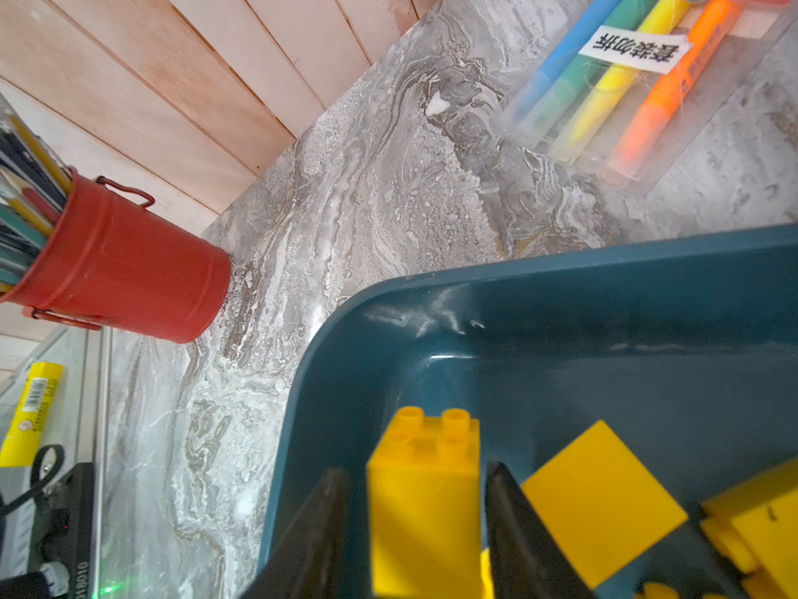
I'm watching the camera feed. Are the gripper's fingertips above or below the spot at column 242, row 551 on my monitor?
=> The gripper's fingertips appear above the spot at column 242, row 551 in the photo.
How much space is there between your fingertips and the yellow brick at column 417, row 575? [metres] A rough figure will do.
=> Estimated at 0.02 metres.
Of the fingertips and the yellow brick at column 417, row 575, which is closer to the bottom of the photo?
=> The yellow brick at column 417, row 575 is closer to the bottom edge than the fingertips.
